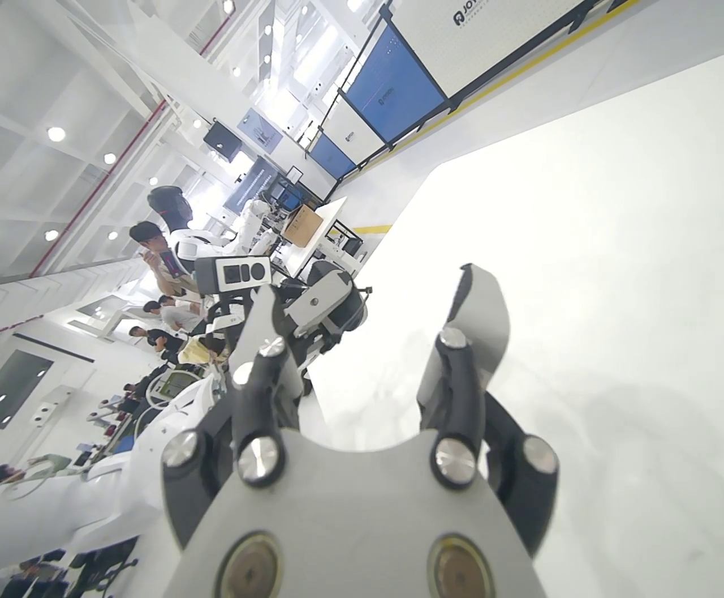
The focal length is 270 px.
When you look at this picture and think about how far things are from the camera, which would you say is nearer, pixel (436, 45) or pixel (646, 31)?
Pixel (436, 45) and pixel (646, 31) differ in depth, and the closer of them is pixel (646, 31).

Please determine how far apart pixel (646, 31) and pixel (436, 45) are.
Straight-line distance, pixel (646, 31) to pixel (436, 45): 1.50 metres.

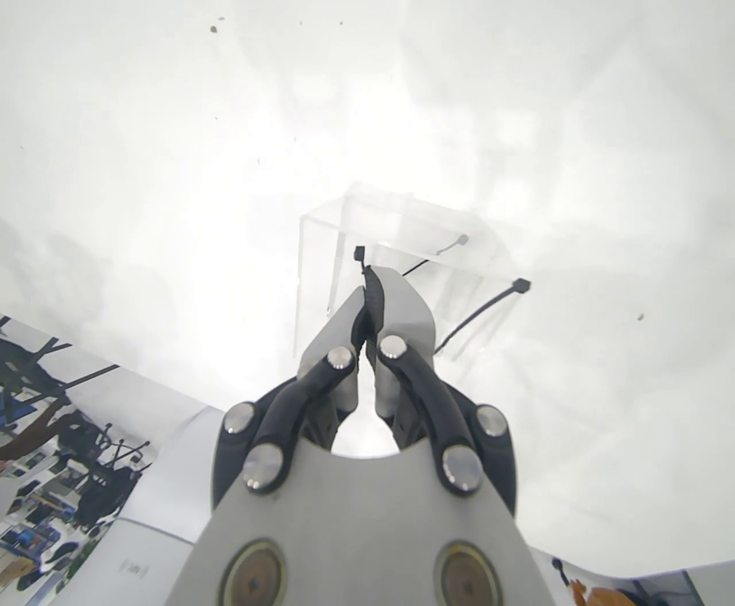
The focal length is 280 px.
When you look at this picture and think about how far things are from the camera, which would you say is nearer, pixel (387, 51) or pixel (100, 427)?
Pixel (387, 51) and pixel (100, 427) differ in depth, and the closer of them is pixel (387, 51).

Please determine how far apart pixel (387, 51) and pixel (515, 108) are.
Straight-line distance, pixel (387, 51) to pixel (515, 108): 0.06 metres.

